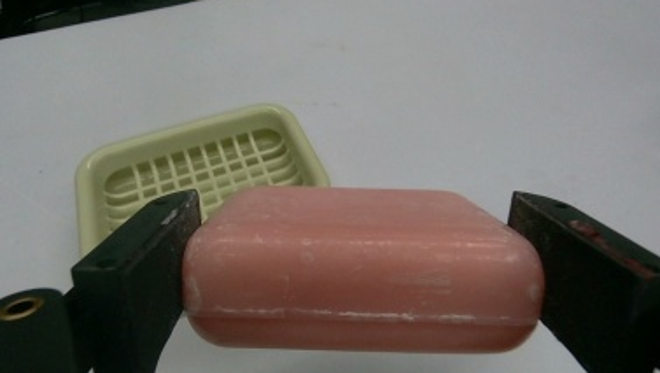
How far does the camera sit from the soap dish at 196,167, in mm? ~220mm
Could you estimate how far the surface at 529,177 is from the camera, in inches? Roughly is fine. ~10in
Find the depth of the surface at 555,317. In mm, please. ~75mm
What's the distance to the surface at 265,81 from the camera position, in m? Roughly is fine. ~0.29m
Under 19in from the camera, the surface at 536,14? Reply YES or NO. YES
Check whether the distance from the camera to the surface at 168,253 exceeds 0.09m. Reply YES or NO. NO
